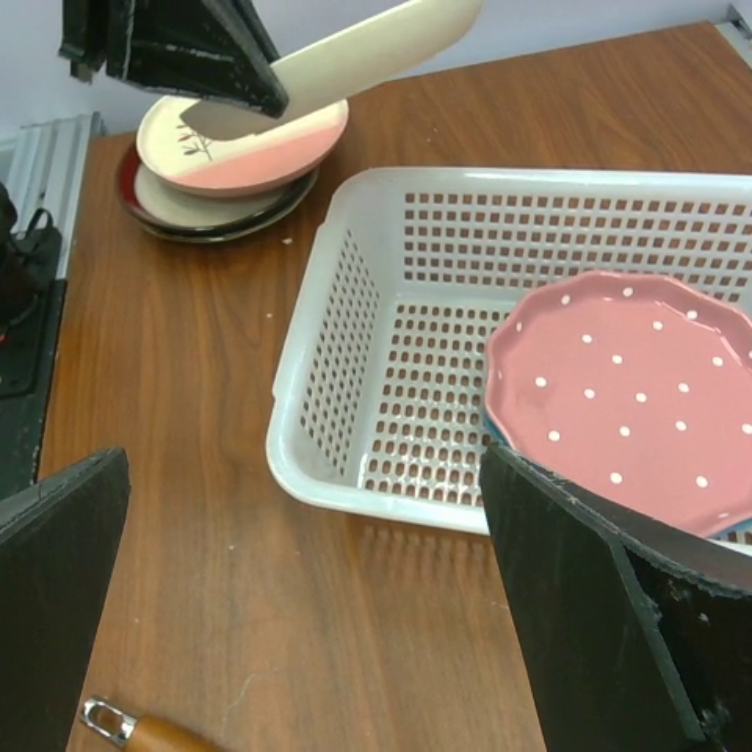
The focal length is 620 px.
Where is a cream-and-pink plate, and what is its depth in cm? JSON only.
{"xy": [249, 165], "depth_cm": 56.6}
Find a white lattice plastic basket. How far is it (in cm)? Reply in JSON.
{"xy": [426, 254], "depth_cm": 48.6}
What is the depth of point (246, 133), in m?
0.337
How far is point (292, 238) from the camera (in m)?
0.577
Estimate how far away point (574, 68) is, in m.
0.651
